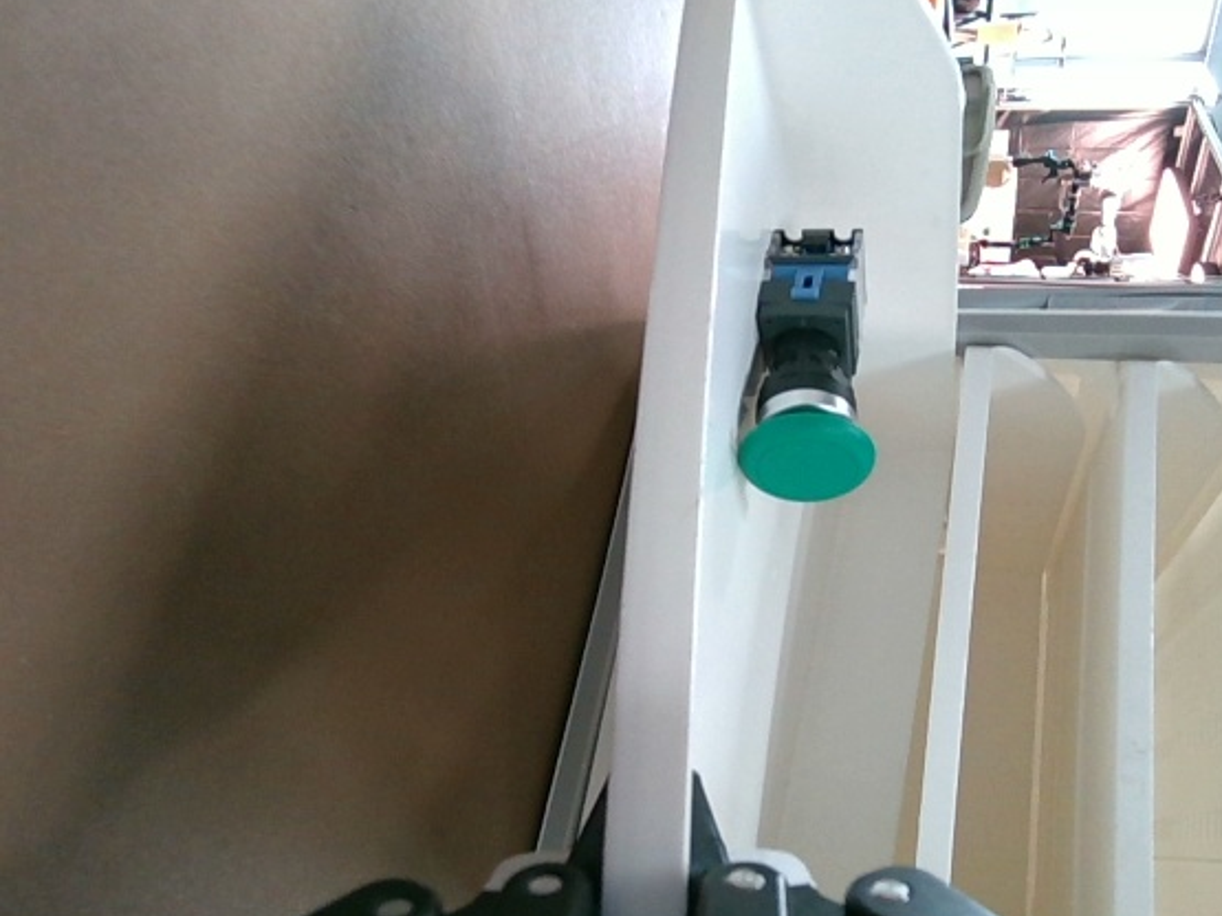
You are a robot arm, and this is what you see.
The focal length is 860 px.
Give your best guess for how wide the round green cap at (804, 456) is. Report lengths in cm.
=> 3.7 centimeters
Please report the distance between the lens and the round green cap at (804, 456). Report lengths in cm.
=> It's roughly 23.5 centimeters from the lens.
